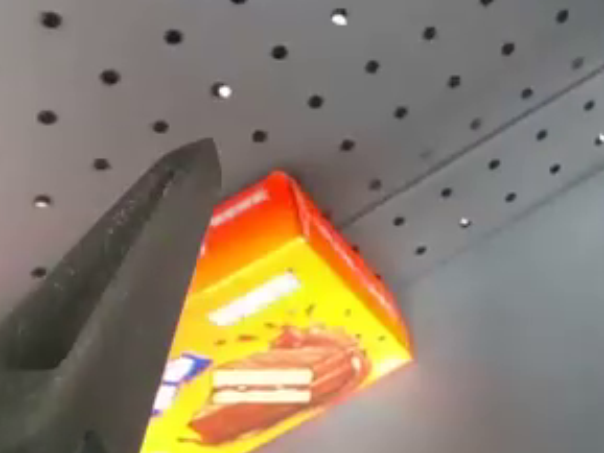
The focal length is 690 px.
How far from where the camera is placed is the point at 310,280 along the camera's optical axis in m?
0.27

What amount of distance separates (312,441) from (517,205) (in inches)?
5.90

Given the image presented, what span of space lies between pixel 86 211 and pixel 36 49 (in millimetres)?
69

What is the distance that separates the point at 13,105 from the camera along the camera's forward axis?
261 mm

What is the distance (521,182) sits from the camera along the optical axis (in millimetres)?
328

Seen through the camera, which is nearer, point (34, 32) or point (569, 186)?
point (34, 32)

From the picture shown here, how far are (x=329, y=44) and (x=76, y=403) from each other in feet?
0.68

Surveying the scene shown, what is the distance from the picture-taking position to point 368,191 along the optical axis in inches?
12.24

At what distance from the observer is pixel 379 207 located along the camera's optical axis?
1.040 feet

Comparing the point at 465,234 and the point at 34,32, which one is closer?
the point at 34,32

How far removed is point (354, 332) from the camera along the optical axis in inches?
11.44

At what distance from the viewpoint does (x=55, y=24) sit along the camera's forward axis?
24.8cm

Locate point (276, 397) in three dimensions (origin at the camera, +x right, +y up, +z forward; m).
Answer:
(-0.009, -0.074, 0.305)

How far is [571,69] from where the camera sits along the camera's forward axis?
292 mm

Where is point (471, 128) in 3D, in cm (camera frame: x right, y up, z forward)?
(7.6, 4.4, 30.2)

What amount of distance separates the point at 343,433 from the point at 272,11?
0.580ft

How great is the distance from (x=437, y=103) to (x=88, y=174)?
14.2 centimetres

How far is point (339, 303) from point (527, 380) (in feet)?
0.26

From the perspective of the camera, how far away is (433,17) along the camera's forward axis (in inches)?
10.43

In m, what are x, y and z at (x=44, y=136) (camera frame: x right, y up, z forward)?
(-0.091, 0.033, 0.271)
